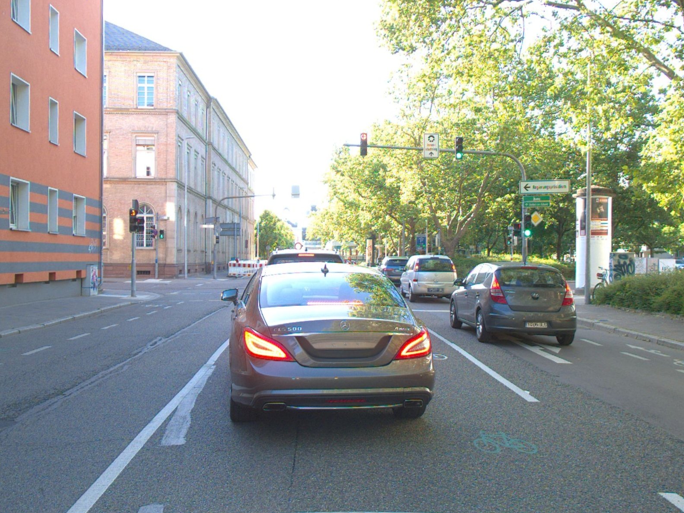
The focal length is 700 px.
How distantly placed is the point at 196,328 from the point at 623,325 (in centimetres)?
977

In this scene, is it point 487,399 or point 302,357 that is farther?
point 487,399

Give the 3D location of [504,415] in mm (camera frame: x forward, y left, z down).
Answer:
(7039, -1629, 1525)

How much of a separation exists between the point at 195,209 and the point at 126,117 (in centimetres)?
949

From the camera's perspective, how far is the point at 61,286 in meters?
23.3

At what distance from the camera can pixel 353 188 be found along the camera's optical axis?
233ft

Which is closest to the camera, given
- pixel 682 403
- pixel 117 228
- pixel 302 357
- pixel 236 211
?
pixel 302 357

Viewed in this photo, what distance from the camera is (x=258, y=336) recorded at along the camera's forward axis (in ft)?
19.1

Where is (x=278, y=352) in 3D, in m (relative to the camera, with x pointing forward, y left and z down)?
(5.67, 0.52, 0.75)

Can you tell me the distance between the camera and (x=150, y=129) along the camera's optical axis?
4397 cm

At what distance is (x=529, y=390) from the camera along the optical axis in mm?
8232

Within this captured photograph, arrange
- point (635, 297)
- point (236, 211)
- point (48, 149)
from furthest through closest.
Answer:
point (236, 211)
point (48, 149)
point (635, 297)

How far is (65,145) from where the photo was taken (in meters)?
23.1

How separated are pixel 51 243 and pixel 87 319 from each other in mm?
5433

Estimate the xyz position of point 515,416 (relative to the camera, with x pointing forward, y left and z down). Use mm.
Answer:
(6994, -1724, 1520)

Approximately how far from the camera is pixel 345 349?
568 centimetres

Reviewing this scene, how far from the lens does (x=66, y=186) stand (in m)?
23.3

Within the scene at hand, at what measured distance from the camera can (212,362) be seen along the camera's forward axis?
1019 centimetres

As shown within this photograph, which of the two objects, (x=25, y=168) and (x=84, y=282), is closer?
(x=25, y=168)

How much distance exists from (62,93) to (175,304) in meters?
7.60

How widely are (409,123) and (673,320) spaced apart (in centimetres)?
3339

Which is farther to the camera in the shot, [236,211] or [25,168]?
[236,211]

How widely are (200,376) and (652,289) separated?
14494 millimetres
